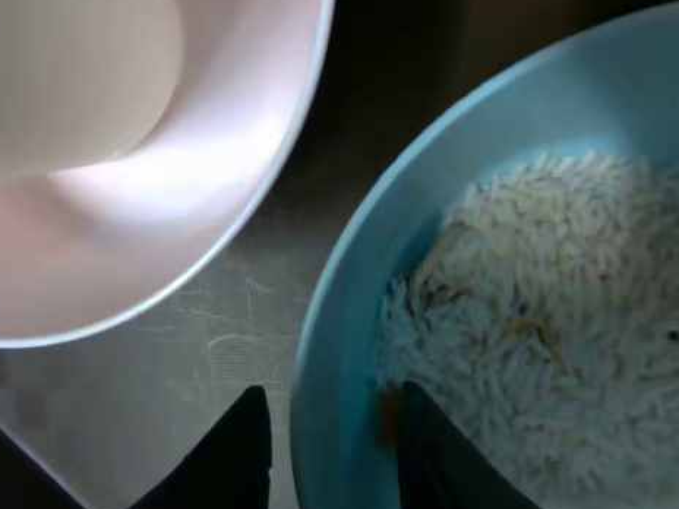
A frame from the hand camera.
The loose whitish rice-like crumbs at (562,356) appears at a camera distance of 10.1 cm.
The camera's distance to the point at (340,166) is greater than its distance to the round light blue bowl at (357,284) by 3.0 cm.
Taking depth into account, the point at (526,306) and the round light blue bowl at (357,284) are 3.9 cm apart.
